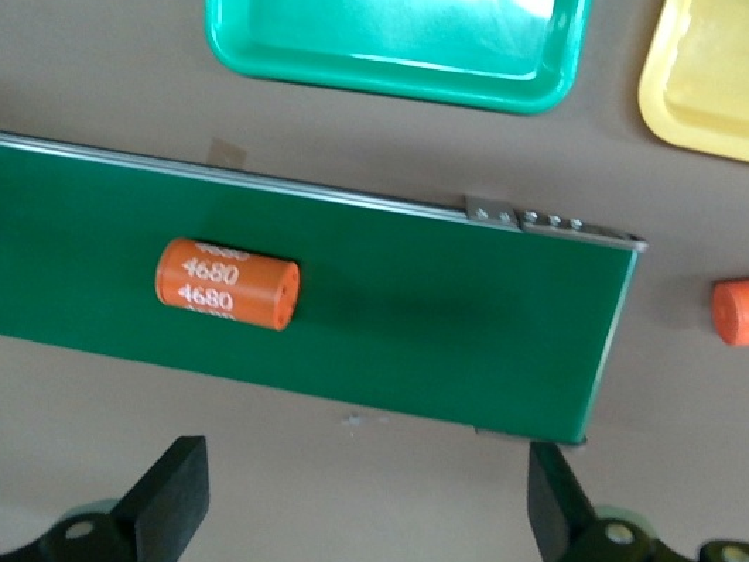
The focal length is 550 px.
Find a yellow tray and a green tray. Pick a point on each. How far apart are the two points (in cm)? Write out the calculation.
Yellow tray: at (745, 99), depth: about 36.9 cm
Green tray: at (379, 28), depth: about 38.3 cm
Difference in the image plane: about 25.6 cm
Depth difference = 38.3 - 36.9 = 1.4 cm
Total distance = sqrt(difference in the image plane^2 + depth difference^2) = sqrt(25.6^2 + 1.4^2) = 25.6 cm
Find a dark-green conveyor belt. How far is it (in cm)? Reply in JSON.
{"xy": [434, 311], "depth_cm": 37.0}
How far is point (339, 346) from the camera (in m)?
0.386
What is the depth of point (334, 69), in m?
0.377
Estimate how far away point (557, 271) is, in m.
0.352
